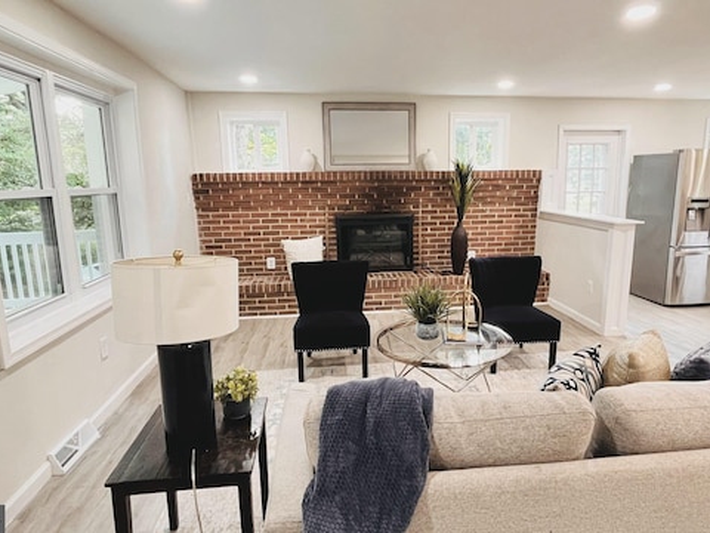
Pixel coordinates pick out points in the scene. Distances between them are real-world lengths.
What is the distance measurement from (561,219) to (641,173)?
144 centimetres

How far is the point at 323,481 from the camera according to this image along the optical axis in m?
1.10

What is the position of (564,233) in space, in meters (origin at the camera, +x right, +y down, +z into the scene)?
(2.25, -0.36, 4.57)

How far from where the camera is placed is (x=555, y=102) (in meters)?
5.22

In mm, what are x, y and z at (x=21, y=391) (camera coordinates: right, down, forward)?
(-1490, 563, 2129)

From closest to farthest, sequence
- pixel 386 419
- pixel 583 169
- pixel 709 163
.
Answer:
1. pixel 386 419
2. pixel 709 163
3. pixel 583 169

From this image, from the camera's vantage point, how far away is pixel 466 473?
1.10 m

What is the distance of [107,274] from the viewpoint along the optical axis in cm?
341

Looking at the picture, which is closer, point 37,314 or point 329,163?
point 37,314

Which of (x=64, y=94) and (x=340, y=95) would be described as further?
(x=340, y=95)

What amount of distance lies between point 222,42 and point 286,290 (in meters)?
2.44

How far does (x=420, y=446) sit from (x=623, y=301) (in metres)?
3.58

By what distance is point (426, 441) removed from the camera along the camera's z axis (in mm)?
1094

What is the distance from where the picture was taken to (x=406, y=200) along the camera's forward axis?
5162 mm

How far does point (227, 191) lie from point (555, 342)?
12.3 feet

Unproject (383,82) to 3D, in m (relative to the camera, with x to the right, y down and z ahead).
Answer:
(0.30, -1.87, 4.48)

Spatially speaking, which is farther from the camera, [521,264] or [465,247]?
[465,247]

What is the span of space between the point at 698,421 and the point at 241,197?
470 centimetres

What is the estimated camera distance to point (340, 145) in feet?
17.0

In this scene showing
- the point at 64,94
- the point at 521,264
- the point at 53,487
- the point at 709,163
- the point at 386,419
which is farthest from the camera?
the point at 709,163

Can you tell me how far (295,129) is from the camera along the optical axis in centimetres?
519

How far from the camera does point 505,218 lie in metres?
5.18

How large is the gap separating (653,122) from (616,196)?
38.8 inches
